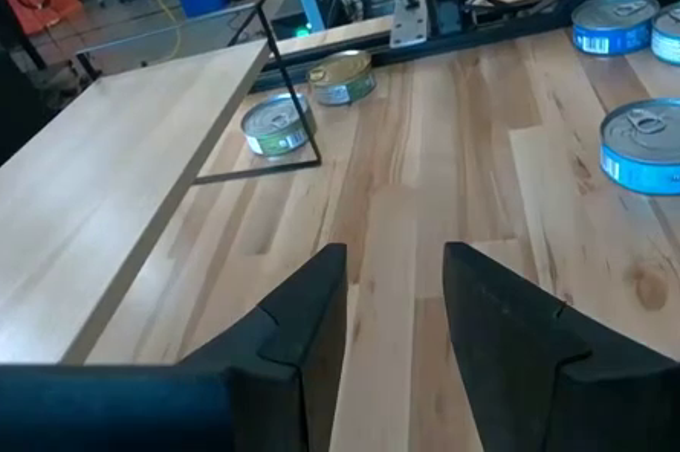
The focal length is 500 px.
The gold-lidded can located at (341, 77) is roughly 7.7 centimeters across.
The gold-lidded can located at (341, 77) has a depth from the camera of 62.0 centimeters.
